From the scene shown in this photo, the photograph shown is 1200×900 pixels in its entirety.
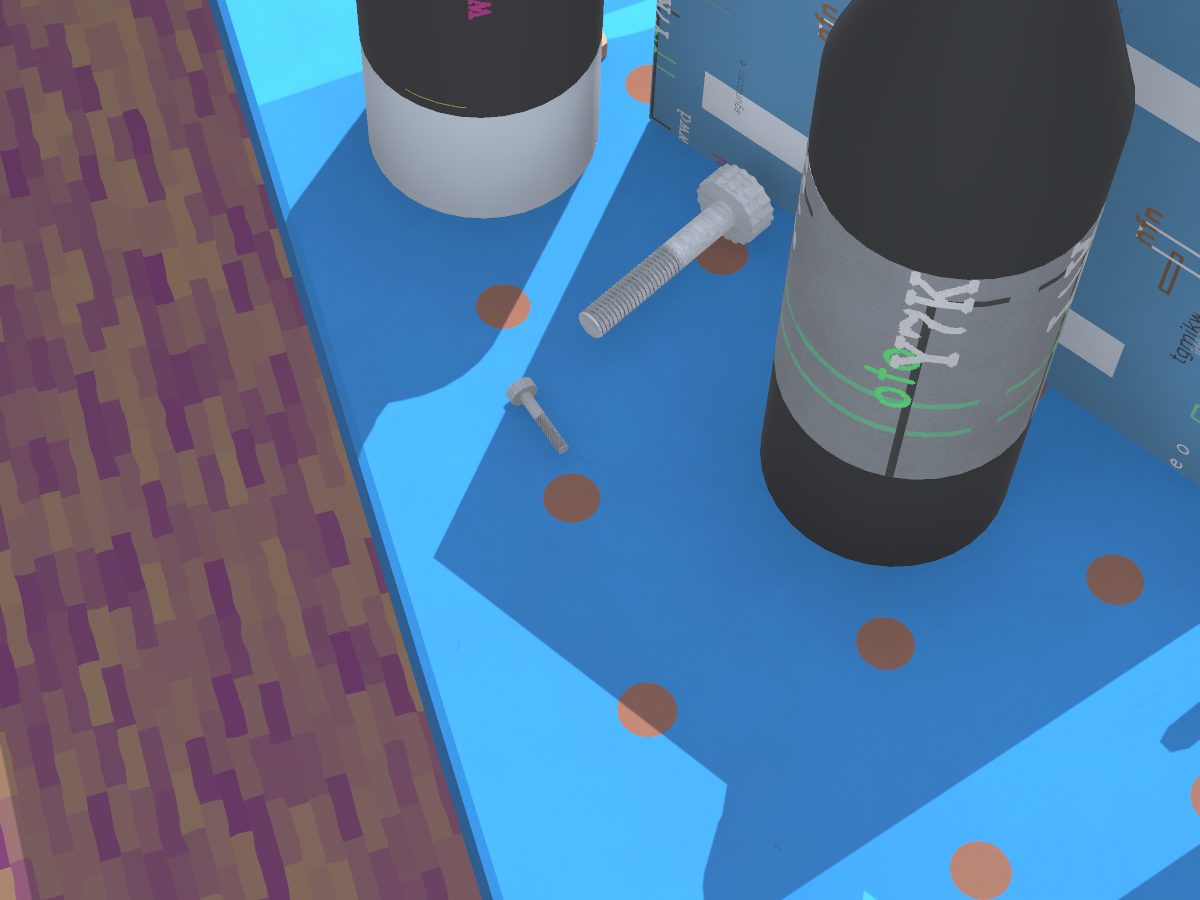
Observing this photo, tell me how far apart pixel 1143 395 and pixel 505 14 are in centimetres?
17.3

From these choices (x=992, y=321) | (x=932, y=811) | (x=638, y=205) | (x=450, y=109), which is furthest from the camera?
(x=638, y=205)

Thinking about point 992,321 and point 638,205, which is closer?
point 992,321

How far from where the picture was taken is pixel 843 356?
49.3 centimetres

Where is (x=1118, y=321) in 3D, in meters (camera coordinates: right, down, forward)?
(0.119, -0.029, 0.546)

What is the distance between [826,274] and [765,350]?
108 mm

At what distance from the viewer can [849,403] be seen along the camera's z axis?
0.505m

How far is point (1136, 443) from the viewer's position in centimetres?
57.4

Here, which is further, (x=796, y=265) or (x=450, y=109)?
(x=450, y=109)

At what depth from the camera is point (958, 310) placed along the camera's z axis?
46.6cm

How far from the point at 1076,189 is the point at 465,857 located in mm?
940

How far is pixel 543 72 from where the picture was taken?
0.563 metres

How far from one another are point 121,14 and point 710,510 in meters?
1.176

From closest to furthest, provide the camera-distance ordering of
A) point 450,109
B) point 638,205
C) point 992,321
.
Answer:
point 992,321, point 450,109, point 638,205

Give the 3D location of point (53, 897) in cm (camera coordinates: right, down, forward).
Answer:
(-30.0, 24.5, 130.7)

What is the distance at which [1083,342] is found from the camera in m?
0.561

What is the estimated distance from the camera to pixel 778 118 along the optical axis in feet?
1.911

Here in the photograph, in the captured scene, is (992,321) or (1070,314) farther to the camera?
(1070,314)

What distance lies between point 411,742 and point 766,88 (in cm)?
83.7

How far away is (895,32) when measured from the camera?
428 millimetres

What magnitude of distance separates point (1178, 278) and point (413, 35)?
18.2 centimetres

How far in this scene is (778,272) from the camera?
0.599 meters

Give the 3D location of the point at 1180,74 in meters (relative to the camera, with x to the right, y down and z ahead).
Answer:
(0.116, -0.075, 0.478)
